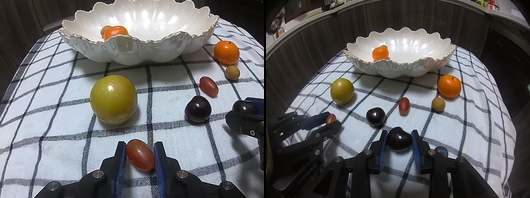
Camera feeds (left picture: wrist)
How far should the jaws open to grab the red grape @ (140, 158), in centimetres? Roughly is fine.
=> 2 cm
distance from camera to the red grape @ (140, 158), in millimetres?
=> 111 mm
